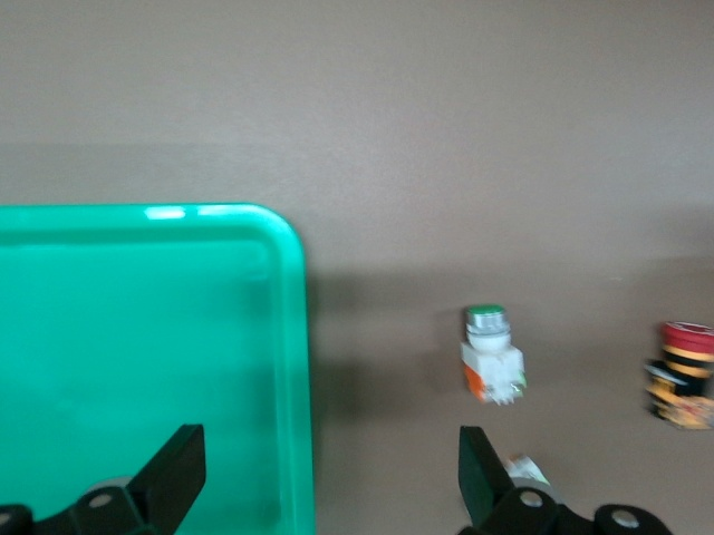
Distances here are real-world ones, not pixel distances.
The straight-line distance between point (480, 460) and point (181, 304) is 23 centimeters.
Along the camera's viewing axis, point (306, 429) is 28 centimeters out.
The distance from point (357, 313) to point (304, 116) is 14 centimeters.
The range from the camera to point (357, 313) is 31 centimeters.
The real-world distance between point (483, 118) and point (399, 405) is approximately 22 centimeters.
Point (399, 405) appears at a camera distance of 32 centimeters.
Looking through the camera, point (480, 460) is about 12 centimeters away.
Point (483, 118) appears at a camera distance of 30 centimeters.
